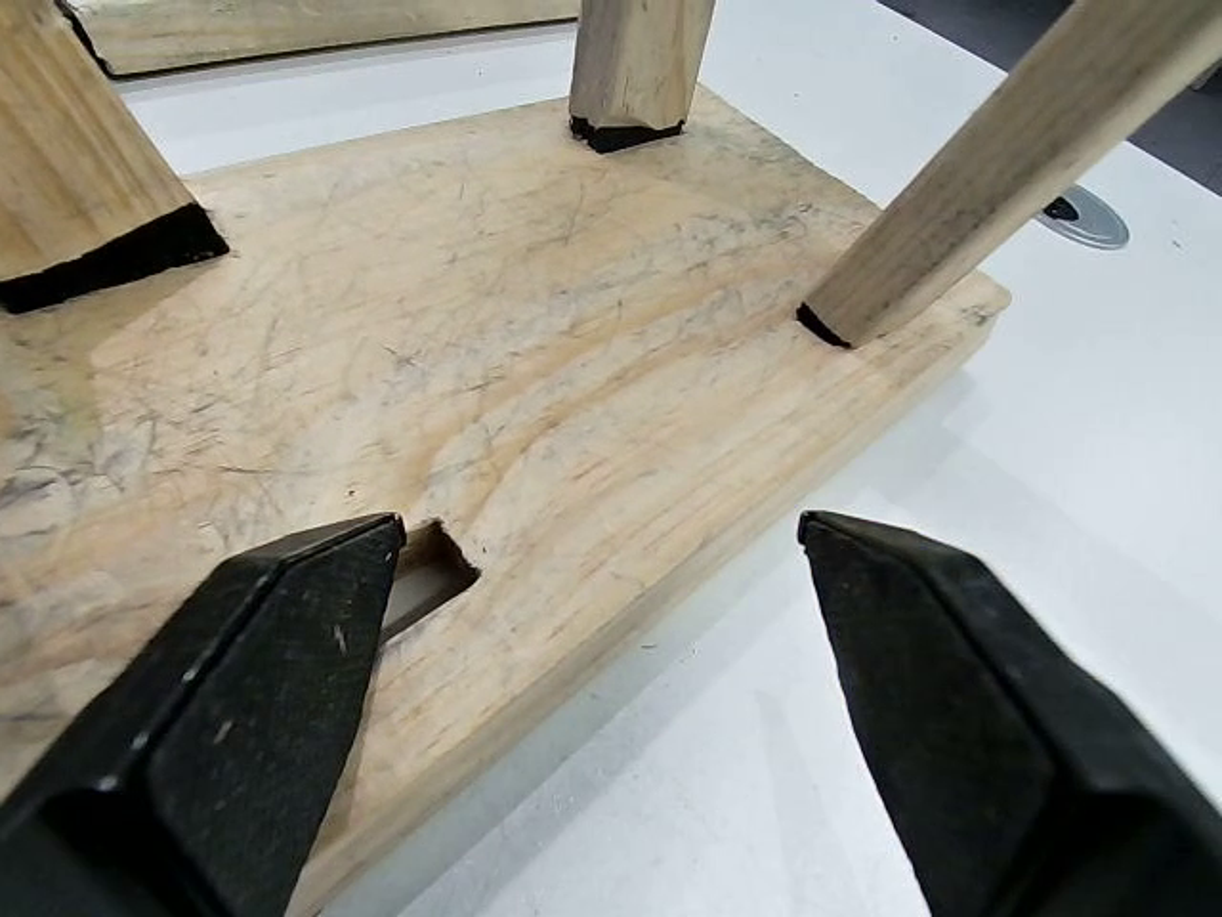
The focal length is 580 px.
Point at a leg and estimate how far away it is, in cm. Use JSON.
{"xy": [1114, 58], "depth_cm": 9.9}
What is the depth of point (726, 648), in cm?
12.5
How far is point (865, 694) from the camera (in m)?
0.081
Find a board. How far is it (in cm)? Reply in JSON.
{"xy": [485, 325], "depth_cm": 13.5}
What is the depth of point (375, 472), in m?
0.110
